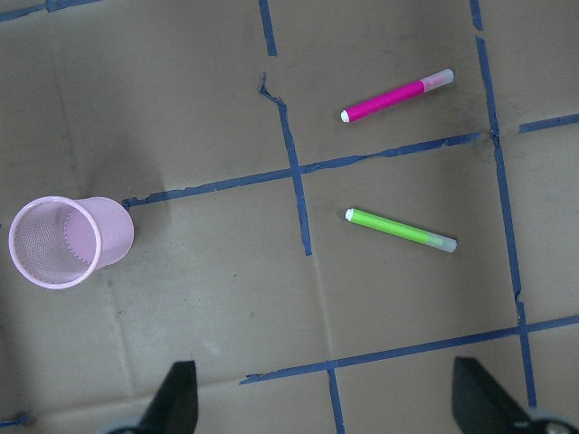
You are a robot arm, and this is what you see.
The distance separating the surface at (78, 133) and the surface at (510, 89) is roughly 509 mm.
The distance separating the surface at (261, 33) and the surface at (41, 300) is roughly 416 mm.
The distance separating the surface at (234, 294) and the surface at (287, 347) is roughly 92 mm.
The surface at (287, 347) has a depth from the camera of 511 mm.
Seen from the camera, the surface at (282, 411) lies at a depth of 517 mm.
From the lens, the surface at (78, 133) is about 492 mm away.
